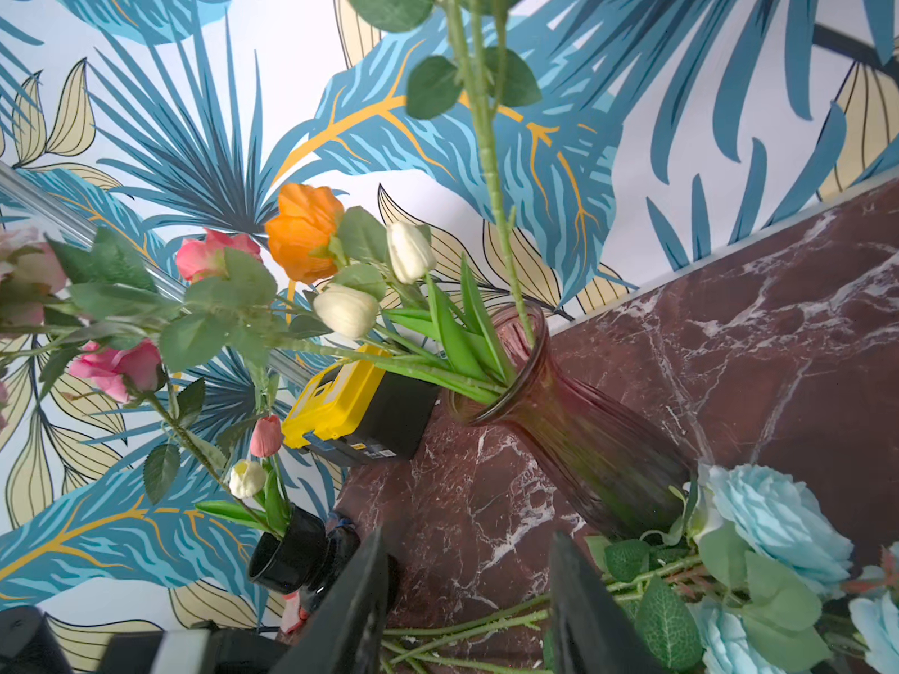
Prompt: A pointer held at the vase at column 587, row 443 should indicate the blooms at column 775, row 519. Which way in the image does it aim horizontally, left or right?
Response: right

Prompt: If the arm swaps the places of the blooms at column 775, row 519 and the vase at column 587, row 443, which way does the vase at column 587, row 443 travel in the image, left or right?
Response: right

